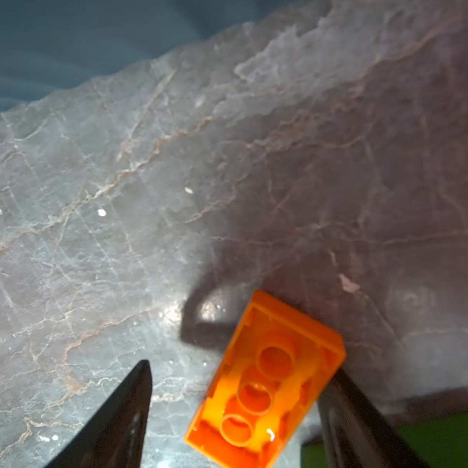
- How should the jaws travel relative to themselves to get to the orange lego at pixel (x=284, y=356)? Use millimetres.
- 16 mm right, 16 mm up and 4 mm back.
